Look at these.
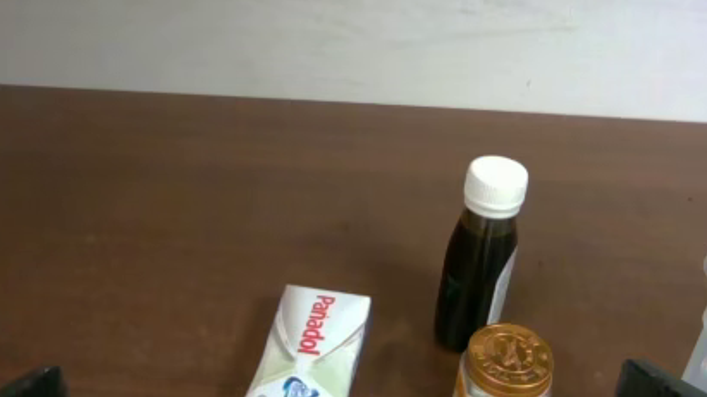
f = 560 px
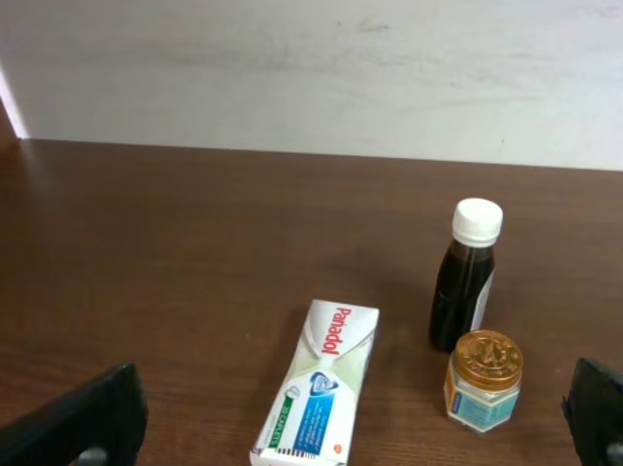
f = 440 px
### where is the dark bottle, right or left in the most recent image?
Right.

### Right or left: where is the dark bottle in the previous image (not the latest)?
Right.

